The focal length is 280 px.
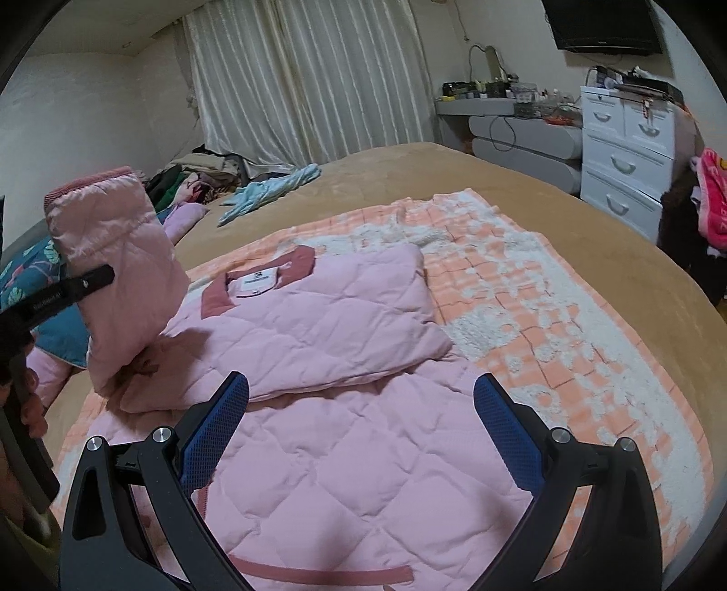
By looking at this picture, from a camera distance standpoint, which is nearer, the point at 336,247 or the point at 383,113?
the point at 336,247

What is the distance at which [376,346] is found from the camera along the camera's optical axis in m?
0.268

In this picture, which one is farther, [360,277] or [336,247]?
[336,247]

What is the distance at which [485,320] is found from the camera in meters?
0.303

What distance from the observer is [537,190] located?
0.574 metres

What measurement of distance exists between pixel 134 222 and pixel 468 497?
0.418m

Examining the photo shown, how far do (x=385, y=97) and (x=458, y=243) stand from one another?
250.5 centimetres

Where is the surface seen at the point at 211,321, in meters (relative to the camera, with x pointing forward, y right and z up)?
(0.368, -0.219, -0.032)

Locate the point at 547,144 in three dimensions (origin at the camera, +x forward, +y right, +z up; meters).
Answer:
(1.085, 1.013, 0.839)

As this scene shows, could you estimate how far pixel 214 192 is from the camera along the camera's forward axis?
1.936m

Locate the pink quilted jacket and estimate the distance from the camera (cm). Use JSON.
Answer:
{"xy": [317, 372], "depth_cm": 25.8}

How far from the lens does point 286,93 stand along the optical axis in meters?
2.014

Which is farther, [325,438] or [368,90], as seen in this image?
[368,90]

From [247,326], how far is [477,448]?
290 millimetres

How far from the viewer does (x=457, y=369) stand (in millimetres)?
240

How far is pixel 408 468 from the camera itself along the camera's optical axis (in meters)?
0.179

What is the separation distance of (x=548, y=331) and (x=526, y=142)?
1589mm

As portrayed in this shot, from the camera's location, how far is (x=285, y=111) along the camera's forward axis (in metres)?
2.118

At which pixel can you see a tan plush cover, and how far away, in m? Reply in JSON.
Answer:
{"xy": [409, 172], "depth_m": 0.909}
